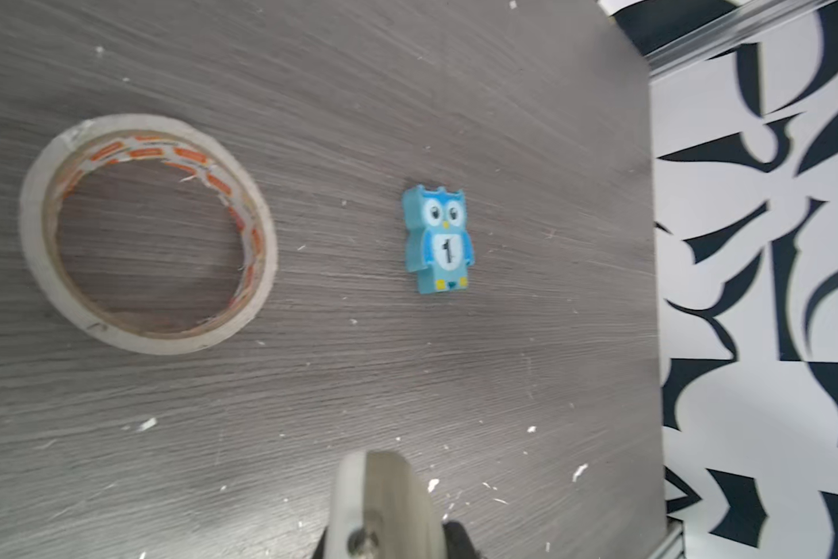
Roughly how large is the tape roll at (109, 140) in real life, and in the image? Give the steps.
Actual size ≈ 9.0 cm
Opposite edges: (148, 115), (148, 353)
Size in the image = 353 - 115 = 238 px
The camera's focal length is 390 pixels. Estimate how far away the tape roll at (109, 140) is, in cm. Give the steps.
Distance = focal length * actual size / size in the image = 390 * 9.0 / 238 = 14.7 cm
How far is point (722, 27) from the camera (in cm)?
58.2
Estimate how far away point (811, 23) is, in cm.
53.1
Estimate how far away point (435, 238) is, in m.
0.271
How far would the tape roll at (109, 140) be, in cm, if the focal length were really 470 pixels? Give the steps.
Distance = focal length * actual size / size in the image = 470 * 9.0 / 238 = 17.8 cm
